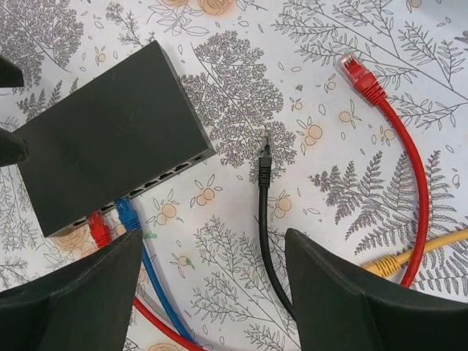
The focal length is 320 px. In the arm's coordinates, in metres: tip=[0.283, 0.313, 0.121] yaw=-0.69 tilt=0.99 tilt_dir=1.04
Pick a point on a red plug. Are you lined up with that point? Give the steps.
Red plug: pixel (364, 82)
Where the gripper would land if lowered straight down: (245, 233)
Gap right in the image ~ 0.089 m
Gap up in the image ~ 0.109 m
Image right, in the arm's axes = (cos(yaw), sin(yaw)) = (cos(-0.69), sin(-0.69)) = (0.771, -0.637)
Image up, in the arm's axes = (-sin(yaw), cos(yaw)) = (0.637, 0.771)
Move = gap right * image right + gap up * image up = 0.089 * (0.771, -0.637) + 0.109 * (0.637, 0.771) = (0.138, 0.027) m
Goal = tip + move = (0.283, 0.313) + (0.138, 0.027) = (0.421, 0.340) m
Length of the move = sqrt(0.138**2 + 0.027**2) = 0.141 m
Lined up (within 0.02 m)? 0.141 >= 0.02, so no
